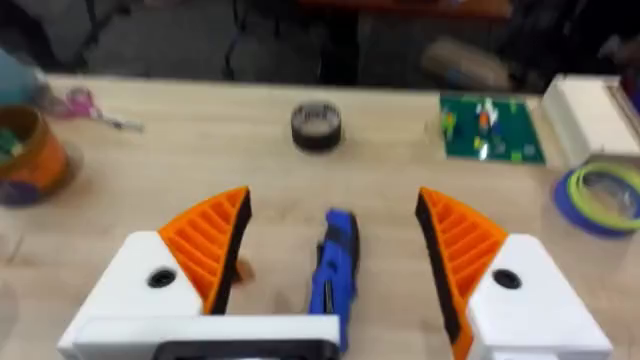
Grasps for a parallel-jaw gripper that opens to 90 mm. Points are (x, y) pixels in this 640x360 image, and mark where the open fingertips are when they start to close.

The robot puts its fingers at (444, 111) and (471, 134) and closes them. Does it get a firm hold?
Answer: No

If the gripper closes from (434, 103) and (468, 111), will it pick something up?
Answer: No

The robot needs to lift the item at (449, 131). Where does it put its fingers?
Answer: [[434, 123], [462, 127]]

